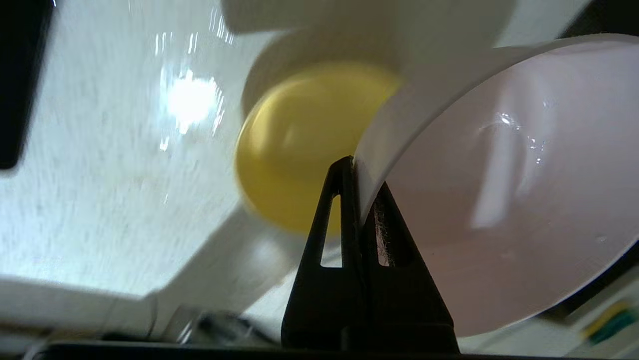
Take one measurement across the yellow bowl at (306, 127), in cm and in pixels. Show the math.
Real span ≈ 12.9 cm
Edges: (255, 210), (347, 62)
Span in the image = √((347 − 255)² + (210 − 62)²) = 174 px
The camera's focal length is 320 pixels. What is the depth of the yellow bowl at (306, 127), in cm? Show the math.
Depth = focal length × real span / span in the image = 320 × 12.9 / 174 = 23.7 cm
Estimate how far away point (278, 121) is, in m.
0.24
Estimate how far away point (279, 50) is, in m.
0.21
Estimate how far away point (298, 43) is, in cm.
21.2
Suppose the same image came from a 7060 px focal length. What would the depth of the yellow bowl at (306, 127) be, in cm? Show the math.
Depth = focal length × real span / span in the image = 7060 × 12.9 / 174 = 523.4 cm
